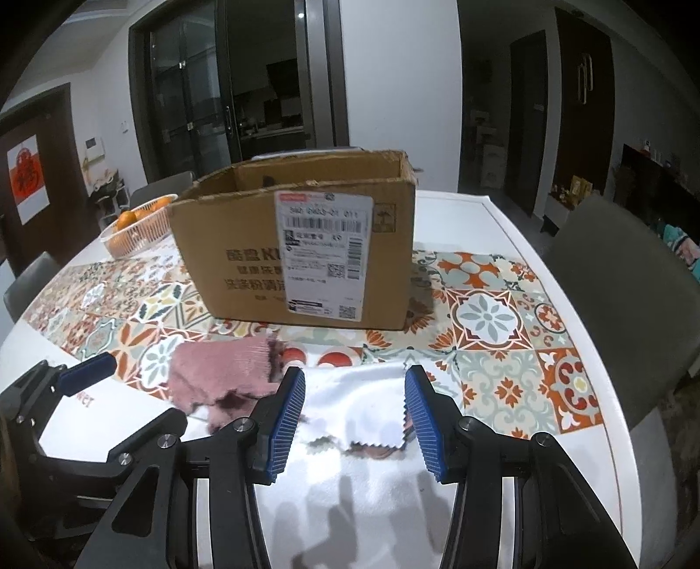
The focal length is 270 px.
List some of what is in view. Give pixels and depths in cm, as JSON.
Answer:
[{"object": "flat white cloth", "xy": [363, 403], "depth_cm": 19.3}]

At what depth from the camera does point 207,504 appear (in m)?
0.136

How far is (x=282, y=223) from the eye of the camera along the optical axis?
19.8 cm

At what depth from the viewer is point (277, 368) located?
0.235 meters

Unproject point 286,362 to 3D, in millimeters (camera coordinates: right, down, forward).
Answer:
(-63, 57, 244)

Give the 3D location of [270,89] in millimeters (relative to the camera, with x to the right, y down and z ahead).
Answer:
(-1124, -2851, 2659)

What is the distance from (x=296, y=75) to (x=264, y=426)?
387.7cm

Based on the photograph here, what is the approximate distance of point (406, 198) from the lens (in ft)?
0.576

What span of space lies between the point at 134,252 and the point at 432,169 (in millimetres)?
1350

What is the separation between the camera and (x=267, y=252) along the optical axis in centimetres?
21.9

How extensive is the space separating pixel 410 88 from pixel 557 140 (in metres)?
1.564

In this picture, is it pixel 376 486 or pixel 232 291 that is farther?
pixel 232 291

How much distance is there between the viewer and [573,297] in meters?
0.322

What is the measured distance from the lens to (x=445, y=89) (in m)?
0.961

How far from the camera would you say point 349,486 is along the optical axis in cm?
15.6

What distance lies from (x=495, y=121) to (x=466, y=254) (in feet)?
11.467

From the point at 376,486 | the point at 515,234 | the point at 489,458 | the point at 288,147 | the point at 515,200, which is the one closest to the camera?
the point at 489,458

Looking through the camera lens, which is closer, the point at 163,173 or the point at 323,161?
the point at 323,161
